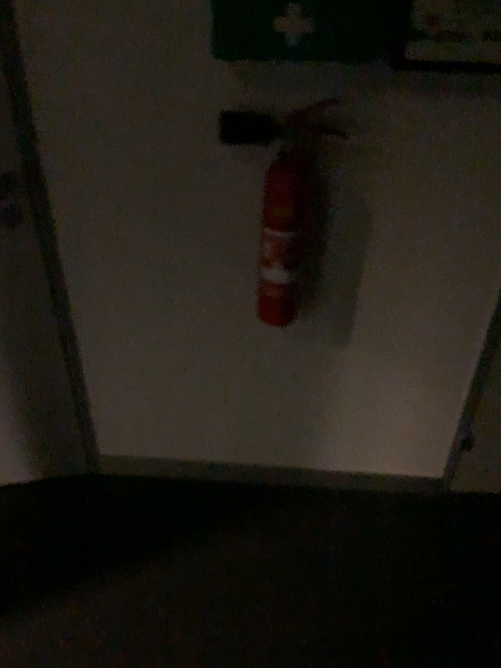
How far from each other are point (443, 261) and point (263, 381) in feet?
1.98

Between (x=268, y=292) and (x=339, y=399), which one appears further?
(x=339, y=399)

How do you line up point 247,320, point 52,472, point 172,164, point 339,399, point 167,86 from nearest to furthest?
point 167,86, point 172,164, point 247,320, point 339,399, point 52,472

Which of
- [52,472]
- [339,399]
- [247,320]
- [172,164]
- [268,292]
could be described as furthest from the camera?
[52,472]

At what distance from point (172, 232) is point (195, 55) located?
410 mm

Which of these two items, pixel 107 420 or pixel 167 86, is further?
pixel 107 420

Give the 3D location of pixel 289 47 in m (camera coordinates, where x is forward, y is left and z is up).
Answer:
(1.06, -0.07, 0.52)

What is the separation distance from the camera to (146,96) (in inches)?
48.1

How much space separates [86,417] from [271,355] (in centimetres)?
63

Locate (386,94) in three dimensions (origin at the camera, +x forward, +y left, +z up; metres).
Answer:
(1.20, -0.29, 0.49)

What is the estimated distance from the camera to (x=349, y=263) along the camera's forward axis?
4.70 ft

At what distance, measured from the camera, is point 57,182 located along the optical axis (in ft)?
4.40

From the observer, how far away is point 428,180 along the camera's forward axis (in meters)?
1.30

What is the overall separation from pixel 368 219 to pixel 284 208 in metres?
0.24

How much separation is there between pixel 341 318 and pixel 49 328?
805 millimetres

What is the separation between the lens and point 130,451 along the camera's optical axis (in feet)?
6.11

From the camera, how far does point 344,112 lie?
123 cm

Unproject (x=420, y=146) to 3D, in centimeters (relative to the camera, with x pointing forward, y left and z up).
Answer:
(126, -38, 40)

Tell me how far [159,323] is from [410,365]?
0.72 metres

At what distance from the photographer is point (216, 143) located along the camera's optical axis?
4.18 feet

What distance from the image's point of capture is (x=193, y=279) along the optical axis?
148 centimetres

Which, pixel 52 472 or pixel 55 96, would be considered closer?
pixel 55 96

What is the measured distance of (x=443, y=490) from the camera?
1.86 meters
